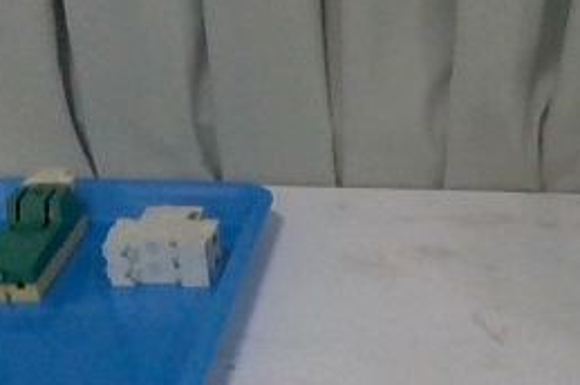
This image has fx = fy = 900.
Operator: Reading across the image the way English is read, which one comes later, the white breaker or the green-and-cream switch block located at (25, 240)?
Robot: The white breaker
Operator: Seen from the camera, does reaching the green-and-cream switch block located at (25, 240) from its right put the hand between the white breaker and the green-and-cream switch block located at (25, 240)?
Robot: Yes
